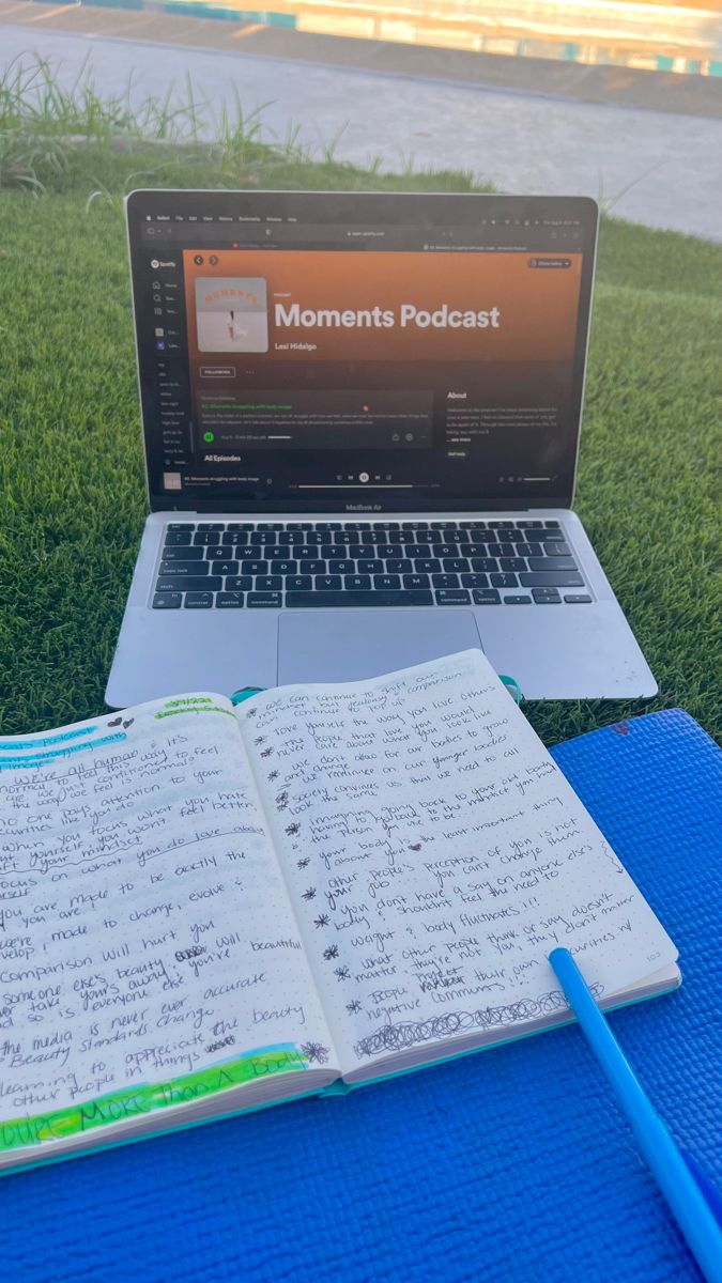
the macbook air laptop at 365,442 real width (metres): 0.312
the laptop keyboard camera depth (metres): 0.865
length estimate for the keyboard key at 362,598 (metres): 0.093
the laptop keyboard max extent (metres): 0.272
